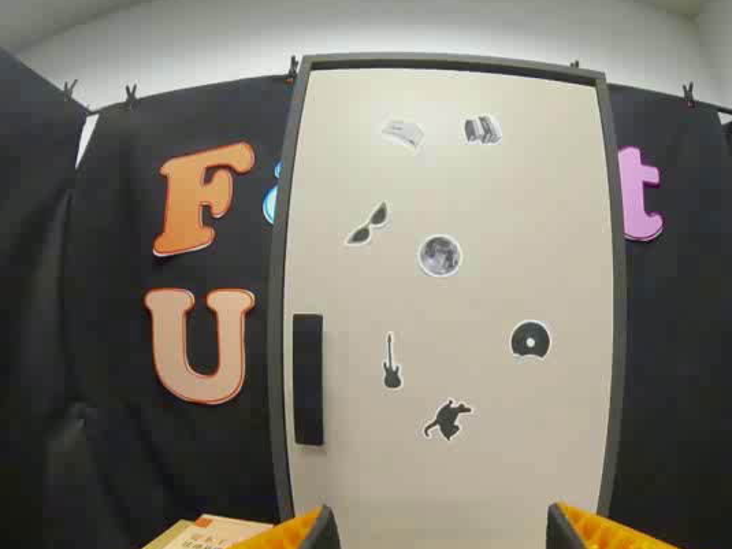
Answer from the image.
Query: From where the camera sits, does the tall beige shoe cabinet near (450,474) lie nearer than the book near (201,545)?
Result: Yep
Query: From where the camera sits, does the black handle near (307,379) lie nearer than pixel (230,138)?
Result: Yep
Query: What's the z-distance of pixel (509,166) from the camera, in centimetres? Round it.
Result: 46 cm or so.
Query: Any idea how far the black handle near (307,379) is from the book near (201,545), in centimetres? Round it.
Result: I get 47 cm.
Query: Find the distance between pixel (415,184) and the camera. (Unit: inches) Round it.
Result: That's 18 in.
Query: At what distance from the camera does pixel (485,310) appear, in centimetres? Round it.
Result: It's about 43 cm away.
